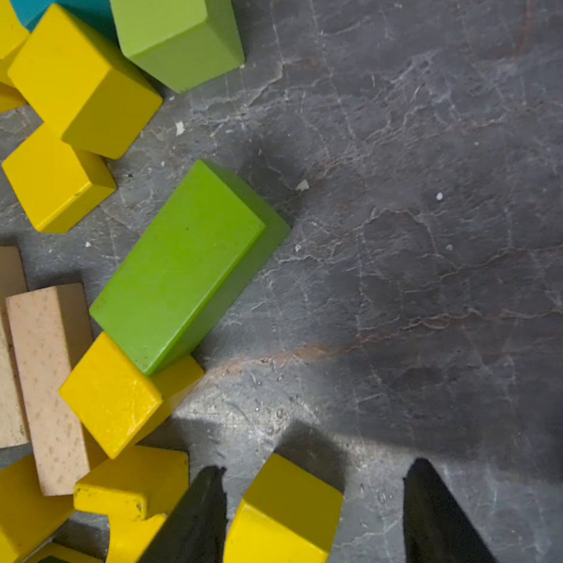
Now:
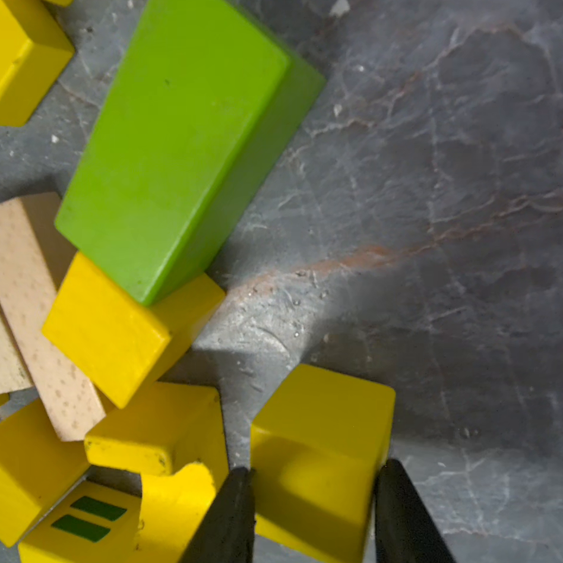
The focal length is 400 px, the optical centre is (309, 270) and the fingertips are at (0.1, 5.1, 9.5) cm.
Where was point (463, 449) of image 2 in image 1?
[381, 511]
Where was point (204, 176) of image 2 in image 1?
[203, 288]
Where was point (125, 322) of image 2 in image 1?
[129, 387]
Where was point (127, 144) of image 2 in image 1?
[154, 262]
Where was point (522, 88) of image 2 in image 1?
[415, 248]
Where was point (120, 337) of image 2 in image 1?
[123, 398]
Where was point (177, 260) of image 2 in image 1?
[175, 343]
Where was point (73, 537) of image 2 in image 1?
out of view
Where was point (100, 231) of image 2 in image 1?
[123, 318]
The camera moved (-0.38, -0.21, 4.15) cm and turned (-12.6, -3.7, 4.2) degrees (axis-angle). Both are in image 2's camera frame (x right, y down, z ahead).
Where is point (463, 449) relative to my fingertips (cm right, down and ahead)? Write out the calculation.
Same point in image 1: (381, 511)
Lens distortion: small
Without the rotation = (381, 511) rotated by (12.6, 3.7, -4.2) degrees = (413, 400)
Disparity in x = 413 - 463 = -50 px
Pixels from centre = 413 - 309 = 104 px
Depth = (focal length * move right - pixels from centre * move ahead) / disparity = (400 * (-0.38) - 104 * 4.15) / (-50) = (-152 - 431.6) / (-50) = -583.6 / (-50) = 11.7 cm
Right of the camera: about 4.5 cm
Down from the camera: about 4.9 cm
Offset = (right, down, depth) - fingertips = (4.5, 4.9, 11.7) - (0.1, 5.1, 9.5) = (4.4, -0.2, 2.2) cm
If I closed now, would that point be between the fingertips? no
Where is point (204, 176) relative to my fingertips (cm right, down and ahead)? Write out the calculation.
Same point in image 1: (203, 288)
Lens distortion: small, but non-square pixels can throw off triangulation
Depth: about 8.1 cm
Right of the camera = (x - centre x) * depth / focal length = (204 - 309) * 8.1 / 400 = -2.1 cm
Down from the camera = (y - centre y) * depth / focal length = (176 - 270) * 8.1 / 400 = -1.9 cm
Offset = (right, down, depth) - fingertips = (-2.1, -1.9, 8.1) - (0.1, 5.1, 9.5) = (-2.2, -7.0, -1.4) cm
If I closed now, would that point be between the fingertips? no
